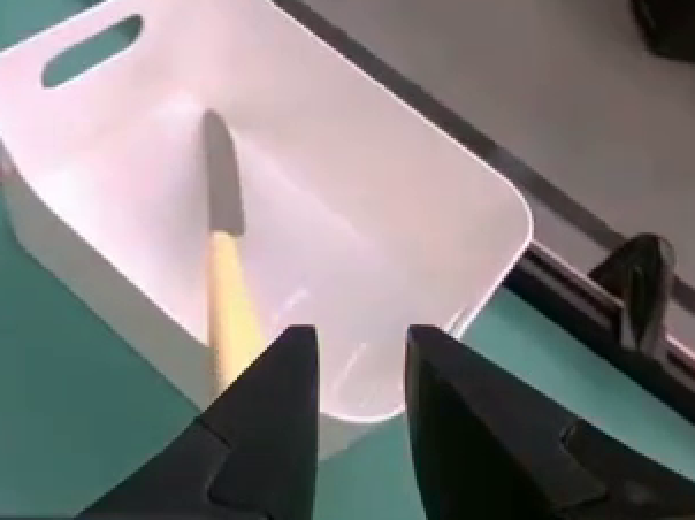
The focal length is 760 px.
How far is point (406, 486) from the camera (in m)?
0.311
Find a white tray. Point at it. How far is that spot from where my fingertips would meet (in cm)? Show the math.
Where the fingertips would meet: pixel (376, 371), depth: about 10.9 cm
White tray: pixel (449, 208), depth: about 33.3 cm
Ahead = object depth - fingertip depth = 33.3 - 10.9 = 22.4 cm
Right of the fingertips: about 5.4 cm
Down from the fingertips: about -3.4 cm
Total distance = sqrt(ahead^2 + right^2 + down^2) = sqrt(22.4^2 + 5.4^2 + (-3.4)^2) = 23.3 cm
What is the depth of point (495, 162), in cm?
171.7
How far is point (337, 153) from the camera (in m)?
0.357
